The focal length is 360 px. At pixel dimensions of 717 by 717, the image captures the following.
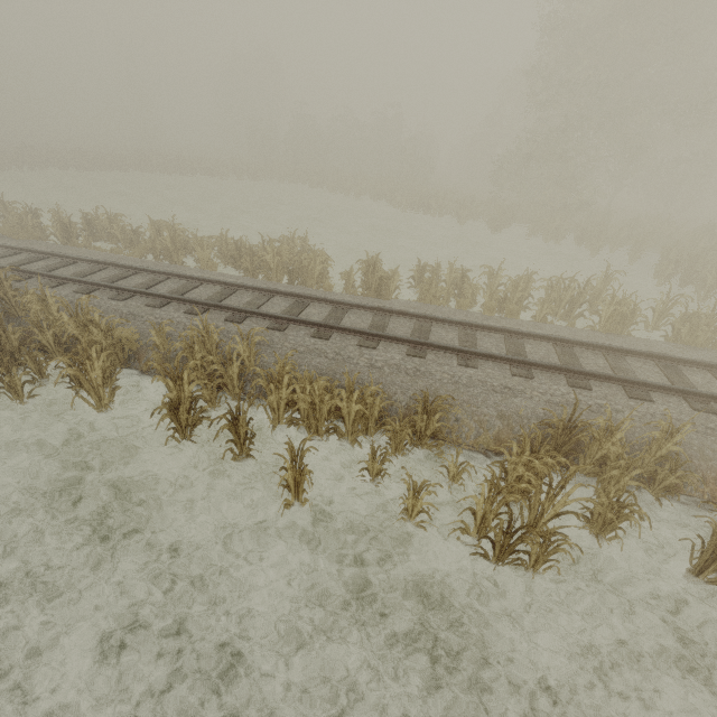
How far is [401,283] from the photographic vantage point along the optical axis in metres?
15.9

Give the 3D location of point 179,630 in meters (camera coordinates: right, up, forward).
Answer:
(-2.32, -3.53, 4.65)

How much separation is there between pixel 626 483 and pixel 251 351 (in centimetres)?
744

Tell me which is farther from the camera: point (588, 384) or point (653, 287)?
point (653, 287)

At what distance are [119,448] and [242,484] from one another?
2.70m

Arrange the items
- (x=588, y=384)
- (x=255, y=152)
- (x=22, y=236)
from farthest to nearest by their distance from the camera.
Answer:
(x=255, y=152) > (x=22, y=236) > (x=588, y=384)

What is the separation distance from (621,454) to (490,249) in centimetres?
1753

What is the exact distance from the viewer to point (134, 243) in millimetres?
14617

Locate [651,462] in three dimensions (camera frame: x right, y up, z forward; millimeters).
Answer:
(5312, -1879, 6500)

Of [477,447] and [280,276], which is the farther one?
[280,276]

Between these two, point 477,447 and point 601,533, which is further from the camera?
point 477,447

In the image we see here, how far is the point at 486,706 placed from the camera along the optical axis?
13.8 feet

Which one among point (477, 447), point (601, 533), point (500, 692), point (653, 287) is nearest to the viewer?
point (500, 692)

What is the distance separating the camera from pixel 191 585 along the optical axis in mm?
5105

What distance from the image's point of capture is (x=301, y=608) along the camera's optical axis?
4.95m

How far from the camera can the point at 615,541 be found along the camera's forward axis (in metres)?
6.08

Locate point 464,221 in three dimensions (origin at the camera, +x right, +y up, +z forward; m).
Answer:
(7.26, 9.41, 24.58)

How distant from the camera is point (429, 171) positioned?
34625 millimetres
